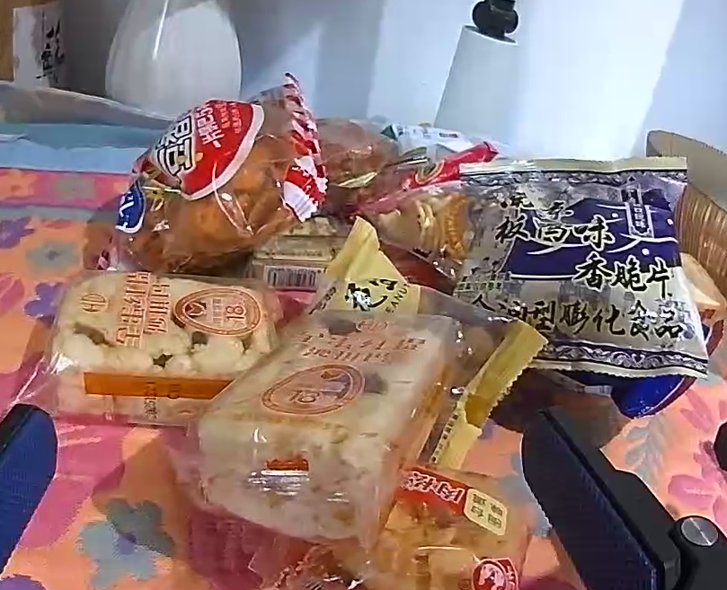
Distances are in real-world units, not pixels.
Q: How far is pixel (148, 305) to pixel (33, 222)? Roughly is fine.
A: 122 mm
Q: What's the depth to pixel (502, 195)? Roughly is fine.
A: 245 mm
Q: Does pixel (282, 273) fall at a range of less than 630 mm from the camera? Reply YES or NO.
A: YES
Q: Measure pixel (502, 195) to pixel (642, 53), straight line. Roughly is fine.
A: 388 mm
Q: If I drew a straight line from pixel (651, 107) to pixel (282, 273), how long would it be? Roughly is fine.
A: 492 mm
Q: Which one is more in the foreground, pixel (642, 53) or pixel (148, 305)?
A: pixel (148, 305)
